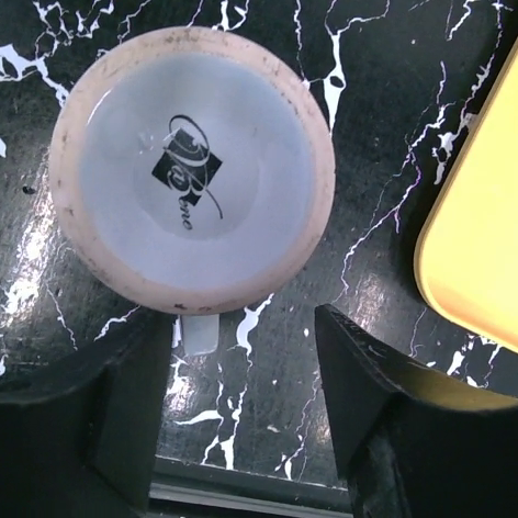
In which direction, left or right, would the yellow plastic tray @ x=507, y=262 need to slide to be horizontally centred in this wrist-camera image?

Left

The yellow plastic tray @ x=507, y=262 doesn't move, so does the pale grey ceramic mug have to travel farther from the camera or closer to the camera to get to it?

Farther

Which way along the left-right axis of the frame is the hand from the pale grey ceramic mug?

Right

